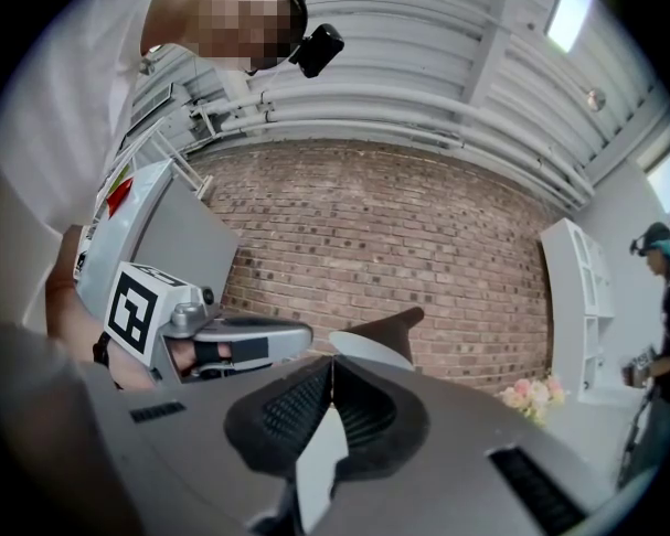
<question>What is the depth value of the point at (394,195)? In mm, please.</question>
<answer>Close to 977 mm.</answer>
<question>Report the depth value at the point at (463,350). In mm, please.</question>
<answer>Roughly 677 mm.</answer>
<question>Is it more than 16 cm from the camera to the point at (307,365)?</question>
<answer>no</answer>
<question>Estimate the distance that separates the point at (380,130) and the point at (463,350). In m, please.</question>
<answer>Somewhere around 1.699 m.</answer>
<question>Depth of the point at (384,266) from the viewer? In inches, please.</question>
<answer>Looks like 33.0 in.</answer>
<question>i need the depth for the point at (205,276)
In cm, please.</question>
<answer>Somewhere near 64.3 cm.</answer>
